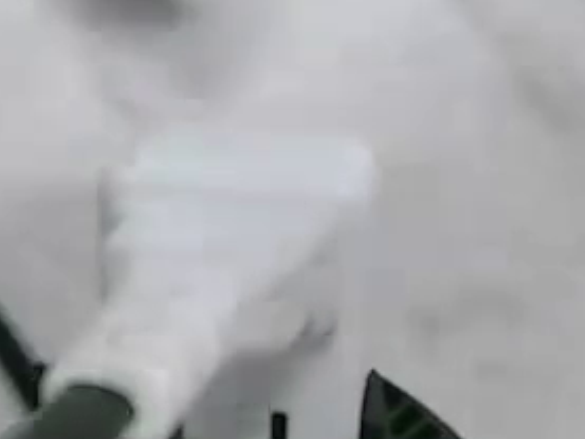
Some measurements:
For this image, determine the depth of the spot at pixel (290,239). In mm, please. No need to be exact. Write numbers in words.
one hundred four millimetres

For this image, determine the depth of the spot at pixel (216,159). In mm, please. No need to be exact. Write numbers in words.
one hundred ten millimetres

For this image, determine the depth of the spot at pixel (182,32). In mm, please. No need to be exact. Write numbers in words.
one hundred fifty-seven millimetres

